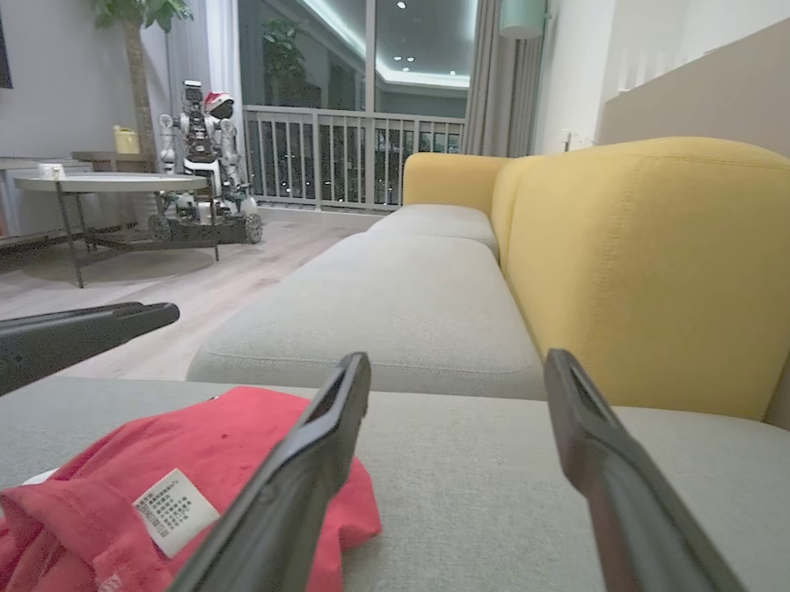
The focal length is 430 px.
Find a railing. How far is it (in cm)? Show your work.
Pixel: (318, 169)
Opposite edges: (347, 208), (354, 111)
Span in the image = sqrt((354 - 347)**2 + (208 - 111)**2) = 97 px
Physical span ~ 83.9 cm
Depth = focal length * physical span / span in the image = 430 * 83.9 / 97 = 371.9 cm
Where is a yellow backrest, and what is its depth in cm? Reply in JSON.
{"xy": [666, 235], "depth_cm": 54.4}
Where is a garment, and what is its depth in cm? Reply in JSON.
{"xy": [68, 551], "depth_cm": 20.2}
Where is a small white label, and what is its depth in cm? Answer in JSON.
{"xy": [173, 507], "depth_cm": 19.9}
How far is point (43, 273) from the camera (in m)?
2.09
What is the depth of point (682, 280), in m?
0.56
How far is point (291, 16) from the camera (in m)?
3.64
